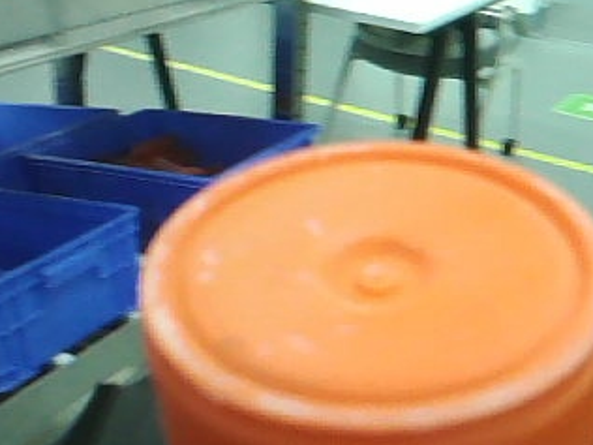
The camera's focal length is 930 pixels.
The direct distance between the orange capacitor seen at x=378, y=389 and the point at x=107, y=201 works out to 1574 mm.
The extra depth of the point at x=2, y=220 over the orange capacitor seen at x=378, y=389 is 1469 mm.
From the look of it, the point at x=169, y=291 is 87 mm from the camera.
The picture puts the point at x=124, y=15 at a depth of 1109 mm.
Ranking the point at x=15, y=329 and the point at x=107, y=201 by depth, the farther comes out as the point at x=107, y=201.
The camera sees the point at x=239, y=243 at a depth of 91 mm.
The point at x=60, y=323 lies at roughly 1342 mm from the camera.
